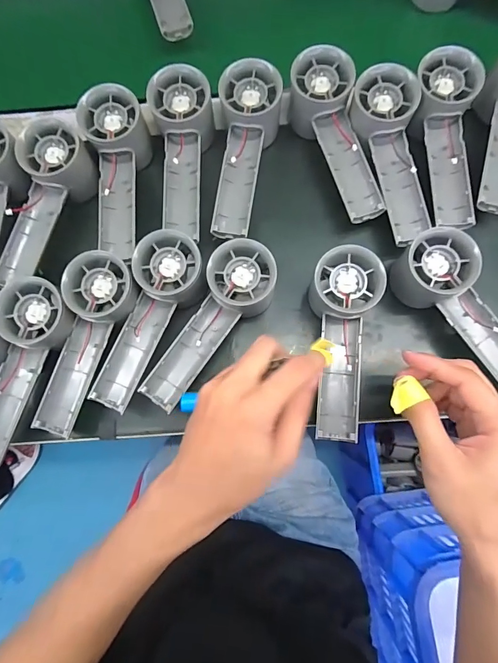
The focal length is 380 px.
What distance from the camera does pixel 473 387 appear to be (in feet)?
0.822

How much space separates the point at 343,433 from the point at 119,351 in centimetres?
20.5

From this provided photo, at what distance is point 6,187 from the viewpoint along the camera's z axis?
354mm

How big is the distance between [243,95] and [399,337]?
0.875 ft

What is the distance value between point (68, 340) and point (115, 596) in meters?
0.200

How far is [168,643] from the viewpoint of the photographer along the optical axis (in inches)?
12.70

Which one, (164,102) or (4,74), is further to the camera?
(4,74)

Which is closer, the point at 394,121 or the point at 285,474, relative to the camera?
the point at 394,121

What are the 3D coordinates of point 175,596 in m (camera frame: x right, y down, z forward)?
(-0.069, 0.252, 0.357)

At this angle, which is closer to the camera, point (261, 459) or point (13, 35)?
point (261, 459)

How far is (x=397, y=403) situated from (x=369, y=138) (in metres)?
0.245

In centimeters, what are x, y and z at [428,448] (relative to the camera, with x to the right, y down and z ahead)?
(12.2, 8.0, 25.6)

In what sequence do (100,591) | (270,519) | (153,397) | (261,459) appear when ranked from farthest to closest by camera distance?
(270,519), (153,397), (100,591), (261,459)

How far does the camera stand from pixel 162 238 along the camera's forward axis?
0.324 m

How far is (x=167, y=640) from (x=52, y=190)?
41.5 cm

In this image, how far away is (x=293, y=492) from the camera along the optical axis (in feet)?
1.561

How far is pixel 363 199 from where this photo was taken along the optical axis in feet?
1.136

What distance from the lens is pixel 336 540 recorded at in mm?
468

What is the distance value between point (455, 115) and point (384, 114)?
0.218 feet

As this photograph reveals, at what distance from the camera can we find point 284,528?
1.489ft

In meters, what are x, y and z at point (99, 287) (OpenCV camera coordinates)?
(-0.129, -0.038, 0.323)

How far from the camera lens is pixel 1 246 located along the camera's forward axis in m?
0.346

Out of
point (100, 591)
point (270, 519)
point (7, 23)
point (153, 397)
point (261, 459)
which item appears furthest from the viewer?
point (7, 23)
